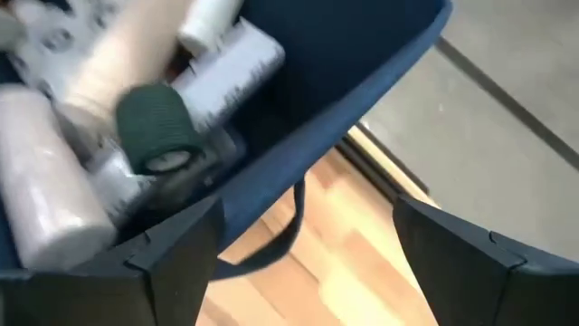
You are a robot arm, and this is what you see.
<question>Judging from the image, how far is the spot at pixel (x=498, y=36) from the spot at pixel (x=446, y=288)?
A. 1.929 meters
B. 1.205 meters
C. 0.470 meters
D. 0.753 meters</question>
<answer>A.</answer>
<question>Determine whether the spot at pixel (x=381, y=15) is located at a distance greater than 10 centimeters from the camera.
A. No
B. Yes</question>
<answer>B.</answer>
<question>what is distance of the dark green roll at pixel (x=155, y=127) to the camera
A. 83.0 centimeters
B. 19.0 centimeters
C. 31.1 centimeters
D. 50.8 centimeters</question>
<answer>B.</answer>
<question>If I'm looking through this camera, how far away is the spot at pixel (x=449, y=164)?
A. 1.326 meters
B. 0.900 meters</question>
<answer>A.</answer>
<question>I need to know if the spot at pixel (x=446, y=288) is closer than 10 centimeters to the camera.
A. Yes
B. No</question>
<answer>A.</answer>
